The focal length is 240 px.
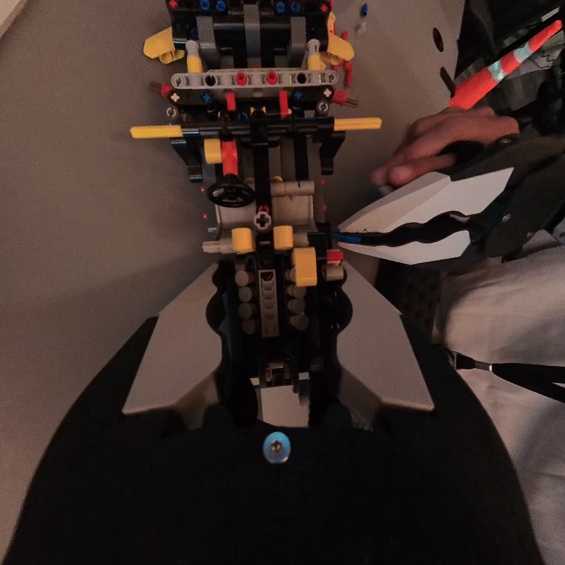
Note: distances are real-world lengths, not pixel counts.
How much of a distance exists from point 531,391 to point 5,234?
0.433 m

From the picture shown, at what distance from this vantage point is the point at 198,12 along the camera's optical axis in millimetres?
115

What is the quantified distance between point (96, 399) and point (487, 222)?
0.748 ft

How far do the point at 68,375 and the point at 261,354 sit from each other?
89 millimetres

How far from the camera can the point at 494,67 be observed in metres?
1.443

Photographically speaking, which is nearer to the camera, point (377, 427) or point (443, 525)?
point (443, 525)

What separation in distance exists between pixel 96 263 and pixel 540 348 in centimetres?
40.7

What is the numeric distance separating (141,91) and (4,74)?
54 mm

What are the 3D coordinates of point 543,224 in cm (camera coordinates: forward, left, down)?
(17.2, -19.0, -4.2)

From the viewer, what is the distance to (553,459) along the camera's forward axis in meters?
0.219

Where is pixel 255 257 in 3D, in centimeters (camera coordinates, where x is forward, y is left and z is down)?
(11.5, 1.3, -1.2)

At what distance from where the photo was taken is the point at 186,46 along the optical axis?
117 millimetres

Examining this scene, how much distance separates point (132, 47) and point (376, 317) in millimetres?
193

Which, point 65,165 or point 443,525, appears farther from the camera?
point 65,165

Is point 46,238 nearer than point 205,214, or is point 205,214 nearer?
point 46,238

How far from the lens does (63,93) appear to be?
115 mm

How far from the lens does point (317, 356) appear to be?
0.402 ft

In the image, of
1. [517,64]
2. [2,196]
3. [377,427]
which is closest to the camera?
[377,427]

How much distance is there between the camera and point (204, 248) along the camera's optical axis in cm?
11.0

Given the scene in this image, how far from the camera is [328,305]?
121mm

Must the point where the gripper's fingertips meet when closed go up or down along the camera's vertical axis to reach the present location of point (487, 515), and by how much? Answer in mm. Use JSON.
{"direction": "down", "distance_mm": 57}

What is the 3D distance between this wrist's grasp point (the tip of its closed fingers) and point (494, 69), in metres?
2.223

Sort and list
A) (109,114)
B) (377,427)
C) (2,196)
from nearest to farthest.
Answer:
(377,427), (2,196), (109,114)

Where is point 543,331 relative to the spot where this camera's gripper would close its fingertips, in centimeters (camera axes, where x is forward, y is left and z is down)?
(10.7, -28.6, 6.8)

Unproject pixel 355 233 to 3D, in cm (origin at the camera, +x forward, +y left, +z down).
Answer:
(14.6, -4.5, -3.0)

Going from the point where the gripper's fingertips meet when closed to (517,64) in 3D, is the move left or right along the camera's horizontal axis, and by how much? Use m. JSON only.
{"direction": "right", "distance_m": 1.365}

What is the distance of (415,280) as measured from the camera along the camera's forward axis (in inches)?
9.83
